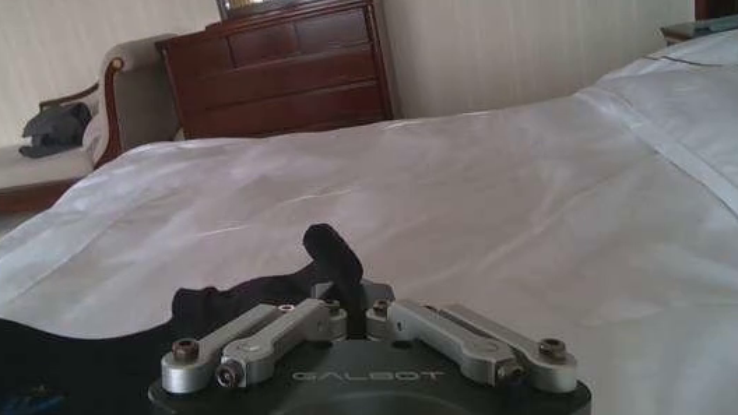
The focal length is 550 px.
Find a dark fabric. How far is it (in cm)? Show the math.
Location: (56, 129)
Endpoints: (26, 136), (90, 120)
Size in the image = √((90 - 26)² + (136 - 120)²) = 66 px
Actual size ≈ 37.3 cm
Depth = focal length · actual size / size in the image = 550 · 37.3 / 66 = 310.8 cm
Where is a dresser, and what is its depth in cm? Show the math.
Location: (302, 66)
Endpoints: (173, 87), (383, 55)
Size in the image = √((383 - 173)² + (87 - 55)²) = 212 px
Actual size ≈ 113.1 cm
Depth = focal length · actual size / size in the image = 550 · 113.1 / 212 = 293.4 cm
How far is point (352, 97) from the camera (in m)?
2.76
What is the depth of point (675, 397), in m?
0.37
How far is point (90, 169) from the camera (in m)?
2.86
